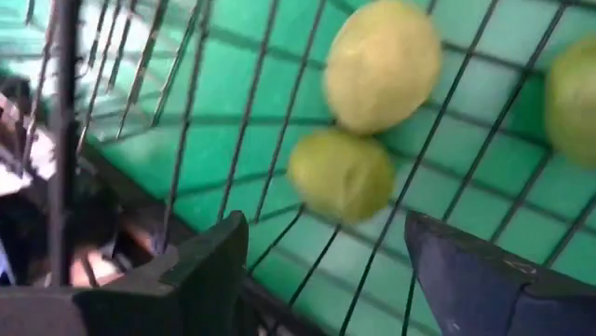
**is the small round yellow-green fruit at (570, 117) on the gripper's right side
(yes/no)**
yes

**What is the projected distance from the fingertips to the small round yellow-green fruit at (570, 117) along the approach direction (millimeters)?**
18 millimeters

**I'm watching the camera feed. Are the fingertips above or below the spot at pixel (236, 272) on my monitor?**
above

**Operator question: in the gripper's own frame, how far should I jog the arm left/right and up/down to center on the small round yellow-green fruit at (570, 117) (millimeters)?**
93 millimeters right; 36 millimeters up

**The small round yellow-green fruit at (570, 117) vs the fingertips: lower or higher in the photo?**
higher

